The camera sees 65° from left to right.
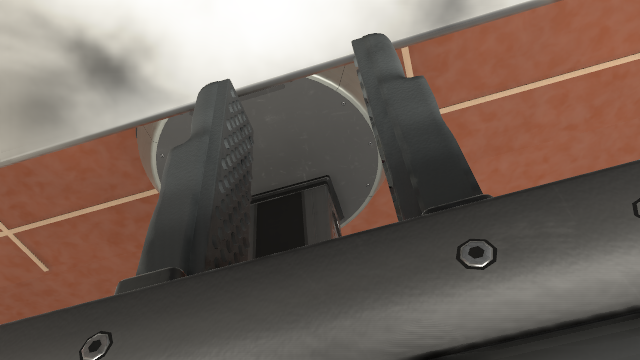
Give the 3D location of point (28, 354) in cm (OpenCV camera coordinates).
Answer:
(-4.0, 2.4, 6.8)

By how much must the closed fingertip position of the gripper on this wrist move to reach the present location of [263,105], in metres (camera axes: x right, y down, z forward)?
(-0.100, -0.113, 0.792)

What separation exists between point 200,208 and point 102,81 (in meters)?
0.158

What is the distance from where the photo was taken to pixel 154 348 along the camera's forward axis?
63mm

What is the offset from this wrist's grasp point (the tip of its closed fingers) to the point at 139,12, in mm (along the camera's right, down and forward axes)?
(-71, -44, 63)

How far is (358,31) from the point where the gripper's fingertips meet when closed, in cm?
8.9

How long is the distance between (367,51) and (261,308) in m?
0.088

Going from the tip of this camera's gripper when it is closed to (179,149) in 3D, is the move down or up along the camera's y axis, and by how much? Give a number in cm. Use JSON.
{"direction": "down", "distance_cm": 2.0}

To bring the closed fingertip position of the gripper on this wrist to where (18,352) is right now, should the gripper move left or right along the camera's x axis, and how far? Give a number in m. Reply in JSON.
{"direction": "left", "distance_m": 0.036}

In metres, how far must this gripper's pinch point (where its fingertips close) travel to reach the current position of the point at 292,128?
0.835

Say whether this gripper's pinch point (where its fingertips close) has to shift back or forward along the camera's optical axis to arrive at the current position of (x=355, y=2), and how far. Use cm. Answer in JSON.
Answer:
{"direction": "forward", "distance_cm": 6.7}

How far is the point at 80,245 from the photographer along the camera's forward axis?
149.6cm

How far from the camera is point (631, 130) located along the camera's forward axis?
1372mm

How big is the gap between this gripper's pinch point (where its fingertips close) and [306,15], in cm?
8.2

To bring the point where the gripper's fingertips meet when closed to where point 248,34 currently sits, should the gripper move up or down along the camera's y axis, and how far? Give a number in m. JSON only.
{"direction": "up", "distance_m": 0.037}

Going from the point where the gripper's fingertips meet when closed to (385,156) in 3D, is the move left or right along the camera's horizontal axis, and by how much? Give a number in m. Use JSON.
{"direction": "right", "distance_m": 0.019}

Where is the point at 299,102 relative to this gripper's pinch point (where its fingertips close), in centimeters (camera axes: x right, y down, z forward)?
(-3.3, -11.9, 79.4)

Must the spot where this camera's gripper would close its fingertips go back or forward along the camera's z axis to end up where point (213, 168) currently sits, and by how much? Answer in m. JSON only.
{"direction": "back", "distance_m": 0.037}

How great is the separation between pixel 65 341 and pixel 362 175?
3.316ft

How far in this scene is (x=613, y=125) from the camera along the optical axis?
1356 millimetres
